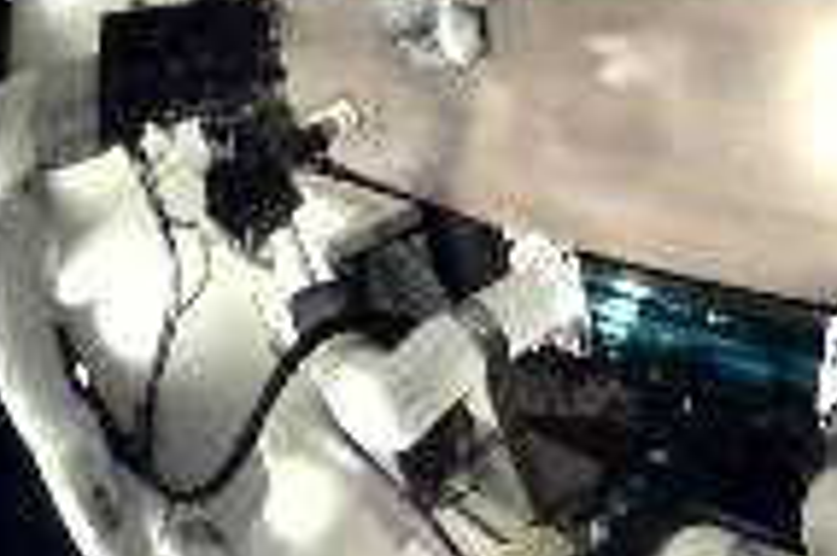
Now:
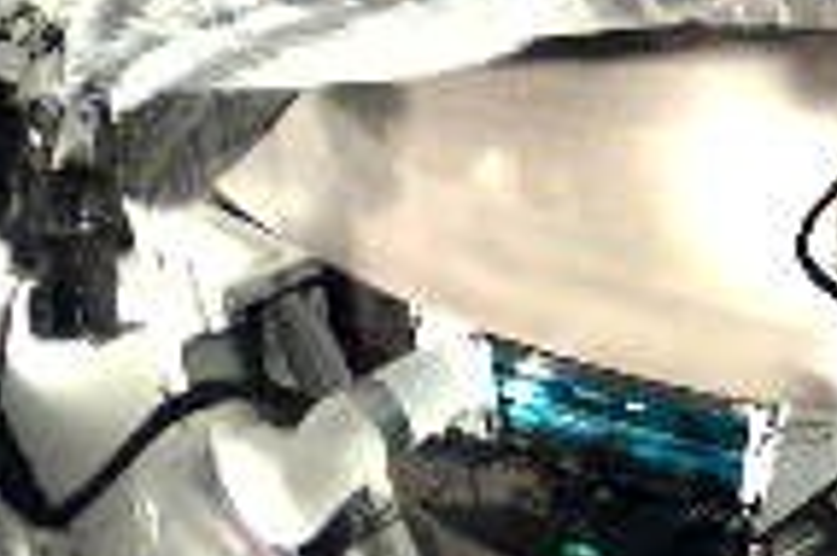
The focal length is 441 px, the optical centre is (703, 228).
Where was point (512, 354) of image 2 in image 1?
[602, 271]
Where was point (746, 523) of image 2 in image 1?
[819, 431]
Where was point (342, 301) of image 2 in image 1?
[442, 248]
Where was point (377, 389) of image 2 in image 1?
[476, 307]
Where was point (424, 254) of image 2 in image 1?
[523, 173]
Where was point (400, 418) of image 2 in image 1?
[499, 334]
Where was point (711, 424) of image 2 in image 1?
[791, 333]
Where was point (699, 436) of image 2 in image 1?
[779, 345]
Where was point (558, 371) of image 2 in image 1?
[646, 285]
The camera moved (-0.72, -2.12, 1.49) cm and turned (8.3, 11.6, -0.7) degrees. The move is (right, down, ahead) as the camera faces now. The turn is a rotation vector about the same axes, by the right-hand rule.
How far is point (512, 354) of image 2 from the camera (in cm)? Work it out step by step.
In image 1: (602, 271)
Lens distortion: too large to triangulate
Depth ≈ 49.2 cm
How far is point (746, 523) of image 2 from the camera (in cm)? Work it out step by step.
In image 1: (819, 431)
Lens distortion: too large to triangulate
Depth ≈ 45.5 cm
